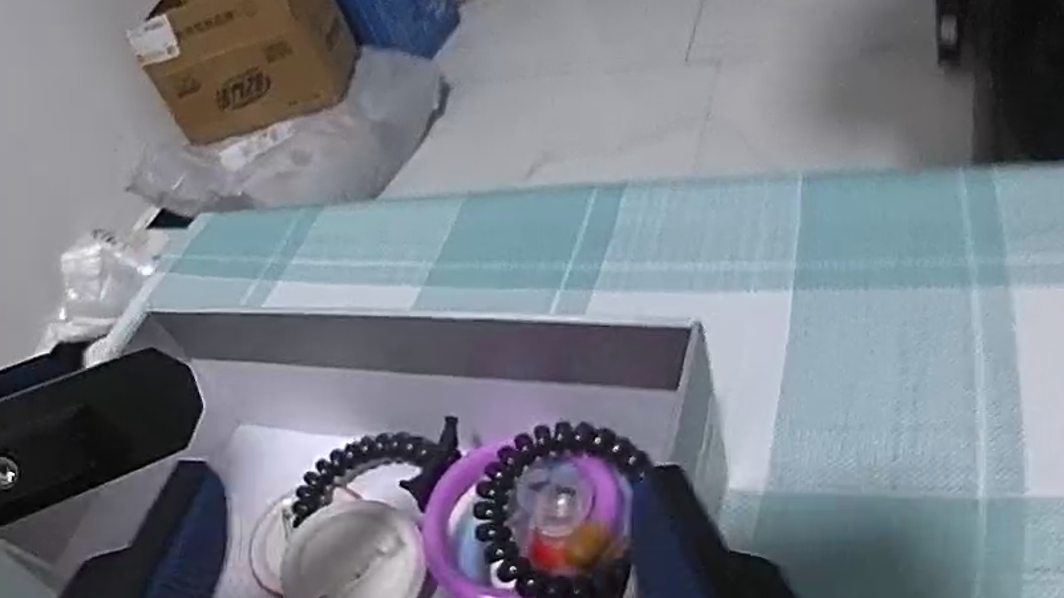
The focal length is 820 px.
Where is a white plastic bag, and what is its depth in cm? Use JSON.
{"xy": [340, 152], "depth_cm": 110.8}
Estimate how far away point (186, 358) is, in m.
0.28
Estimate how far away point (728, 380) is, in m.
0.23
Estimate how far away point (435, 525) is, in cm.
20.7
